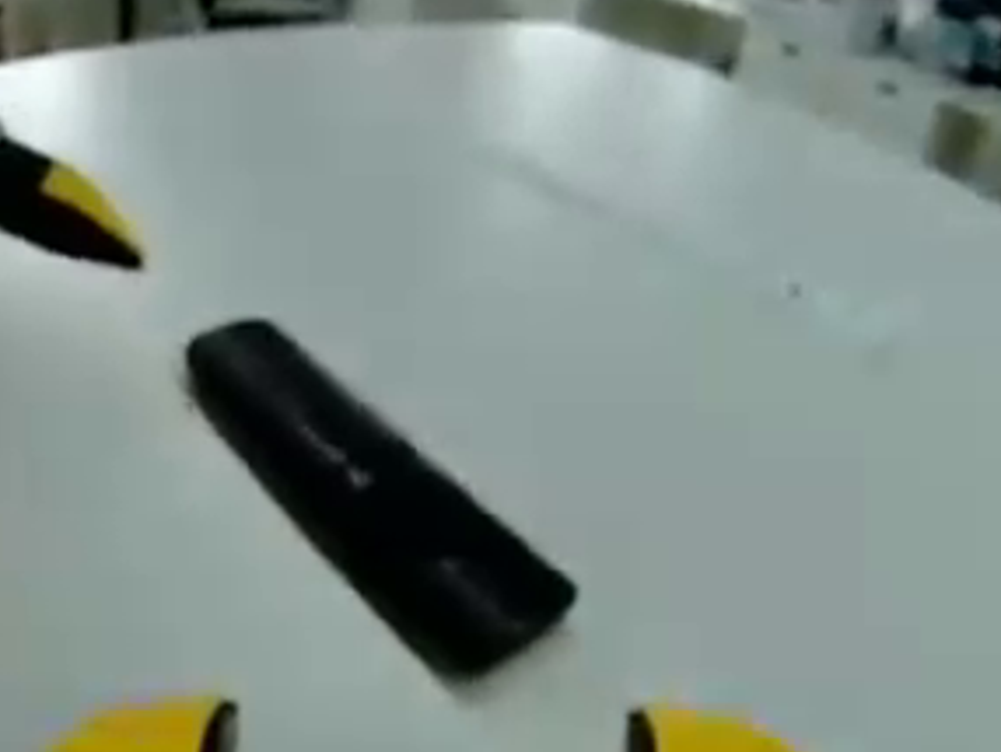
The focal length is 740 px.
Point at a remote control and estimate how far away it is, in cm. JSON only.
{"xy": [372, 491], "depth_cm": 20.4}
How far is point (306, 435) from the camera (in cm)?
22.0
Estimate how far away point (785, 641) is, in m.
0.185
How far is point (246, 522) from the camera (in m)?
0.203
